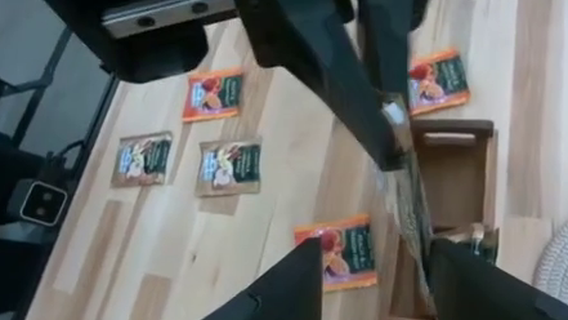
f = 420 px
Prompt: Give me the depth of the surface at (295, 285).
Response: about 3.0 in

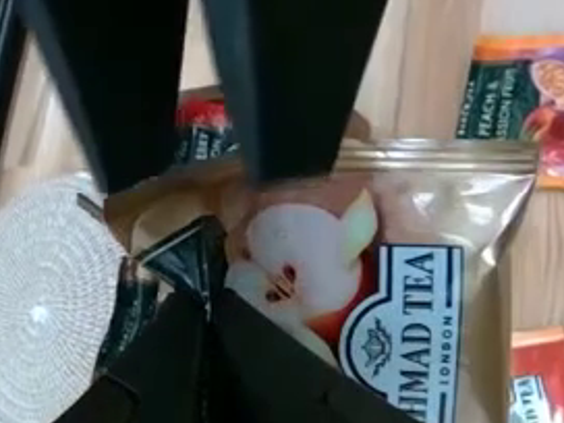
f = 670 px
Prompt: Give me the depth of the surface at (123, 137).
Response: about 4.5 in

